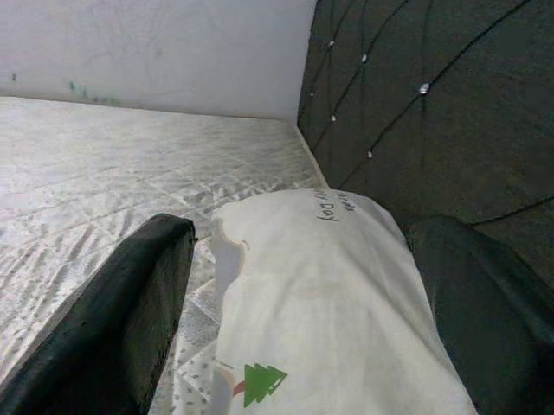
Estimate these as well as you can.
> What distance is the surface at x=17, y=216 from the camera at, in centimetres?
approx. 70.9 centimetres
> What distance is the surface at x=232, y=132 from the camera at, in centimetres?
approx. 121.9 centimetres
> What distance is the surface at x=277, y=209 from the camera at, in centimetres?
approx. 58.8 centimetres
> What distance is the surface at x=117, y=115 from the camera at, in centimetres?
approx. 122.7 centimetres
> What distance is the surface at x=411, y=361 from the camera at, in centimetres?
approx. 34.6 centimetres
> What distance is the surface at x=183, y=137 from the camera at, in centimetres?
approx. 113.5 centimetres
